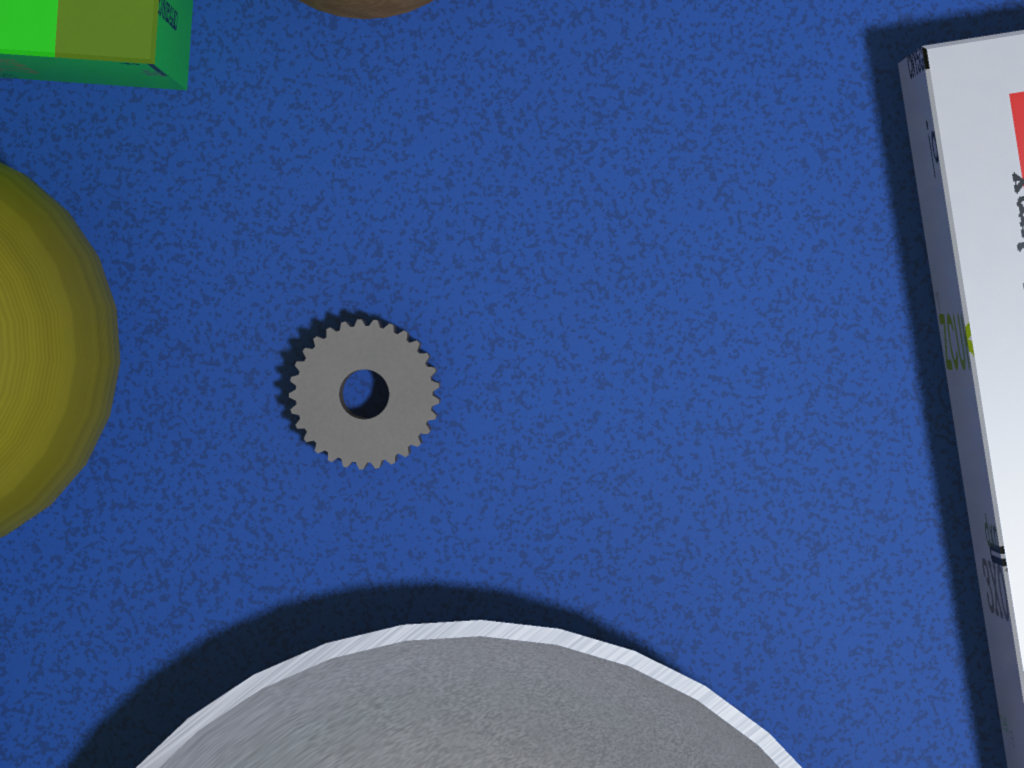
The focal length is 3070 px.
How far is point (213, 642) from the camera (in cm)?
61.6
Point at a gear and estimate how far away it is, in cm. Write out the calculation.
Position in the image: (332, 409)
Edges: (365, 320), (365, 467)
Size in the image = 467 - 320 = 147 px
Actual size ≈ 2.9 cm
Depth = focal length × actual size / size in the image = 3070 × 2.9 / 147 = 60.6 cm
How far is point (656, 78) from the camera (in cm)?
61.5
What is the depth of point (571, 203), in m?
0.615
